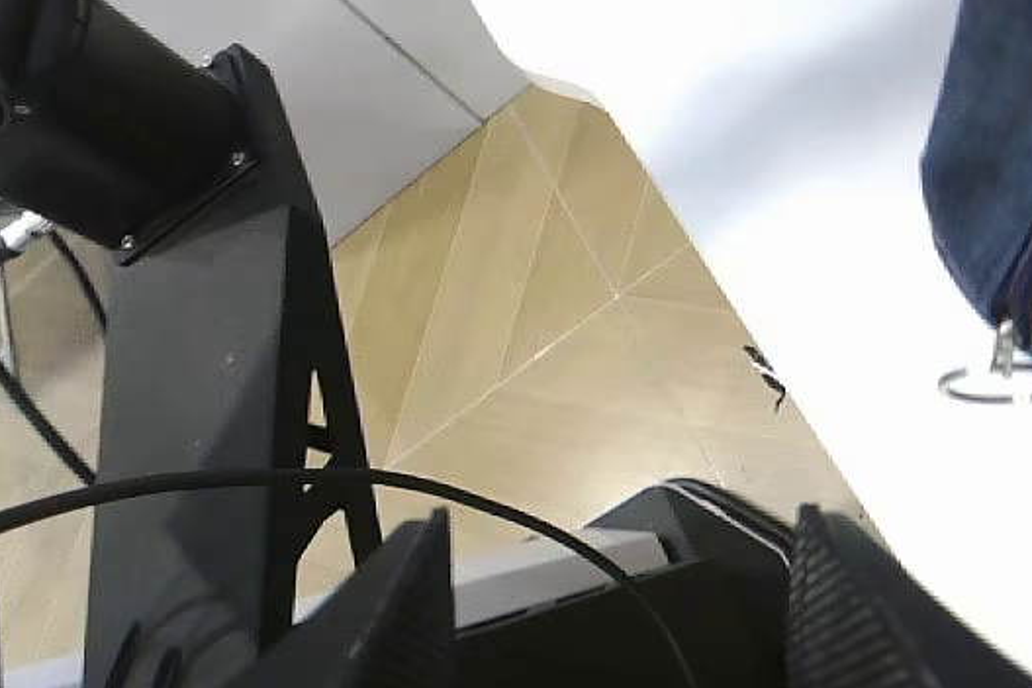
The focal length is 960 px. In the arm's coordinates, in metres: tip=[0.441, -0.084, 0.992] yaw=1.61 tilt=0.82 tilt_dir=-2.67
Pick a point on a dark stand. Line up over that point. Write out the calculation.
Dark stand: pixel (190, 330)
Going straight down, the gripper lands at: (871, 623)
Offset right in the image: about -0.324 m
Offset up in the image: about 0.151 m
Image right, in the arm's axes = (cos(yaw), sin(yaw)) = (cos(1.61), sin(1.61)) = (-0.039, 0.999)
Image up, in the arm's axes = (-sin(yaw), cos(yaw)) = (-0.999, -0.039)
Move = offset right * image right + offset up * image up = -0.324 * (-0.039, 0.999) + 0.151 * (-0.999, -0.039) = (-0.138, -0.330) m
New position = tip + move = (0.441, -0.084) + (-0.138, -0.330) = (0.303, -0.414) m
Length of the move = sqrt((-0.138)^2 + (-0.330)^2) = 0.358 m
Lined up before the move (within 0.02 m)? 0.358 >= 0.02, so no
